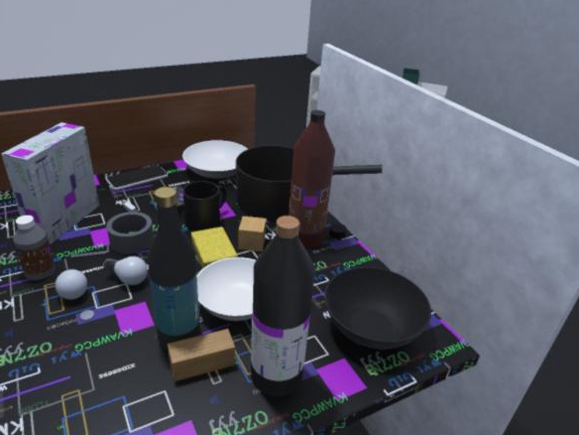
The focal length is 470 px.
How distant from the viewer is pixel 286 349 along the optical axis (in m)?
0.70

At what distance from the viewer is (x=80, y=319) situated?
868mm

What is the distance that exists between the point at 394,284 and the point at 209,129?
2.719 feet

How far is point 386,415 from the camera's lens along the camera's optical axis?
160.3 cm

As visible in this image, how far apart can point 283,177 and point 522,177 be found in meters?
0.61

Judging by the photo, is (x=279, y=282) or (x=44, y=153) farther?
(x=44, y=153)

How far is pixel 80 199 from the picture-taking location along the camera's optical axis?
1.11 meters

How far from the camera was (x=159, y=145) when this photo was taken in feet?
4.72

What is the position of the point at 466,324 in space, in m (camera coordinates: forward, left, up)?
(1.170, -0.436, -0.263)

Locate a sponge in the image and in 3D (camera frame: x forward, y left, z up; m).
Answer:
[212, 245], at (1.026, 0.168, -0.062)

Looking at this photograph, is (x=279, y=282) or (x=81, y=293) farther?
(x=81, y=293)

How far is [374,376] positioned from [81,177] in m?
0.79

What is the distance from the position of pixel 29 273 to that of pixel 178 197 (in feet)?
1.27

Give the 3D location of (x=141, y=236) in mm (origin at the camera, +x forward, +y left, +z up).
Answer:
(1025, 325, -42)

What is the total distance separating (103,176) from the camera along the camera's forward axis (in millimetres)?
1309

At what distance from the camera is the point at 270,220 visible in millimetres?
1175

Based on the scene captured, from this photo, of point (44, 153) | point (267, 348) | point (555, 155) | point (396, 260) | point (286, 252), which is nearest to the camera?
point (286, 252)

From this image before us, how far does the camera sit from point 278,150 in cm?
128.0

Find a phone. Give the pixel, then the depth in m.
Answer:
(136,177), 1.299 m

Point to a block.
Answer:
(201, 355)
